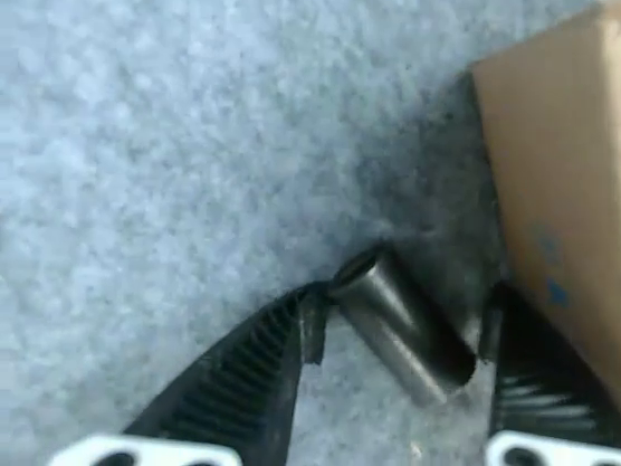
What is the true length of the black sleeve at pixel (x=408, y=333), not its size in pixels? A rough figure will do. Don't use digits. Three centimetres.
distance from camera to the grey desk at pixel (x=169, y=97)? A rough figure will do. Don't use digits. Eleven centimetres.
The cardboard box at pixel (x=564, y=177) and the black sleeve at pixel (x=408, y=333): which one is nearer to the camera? The cardboard box.
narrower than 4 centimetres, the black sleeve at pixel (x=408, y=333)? Yes.
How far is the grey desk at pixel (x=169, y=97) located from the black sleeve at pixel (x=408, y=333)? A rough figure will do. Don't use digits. Seven centimetres.
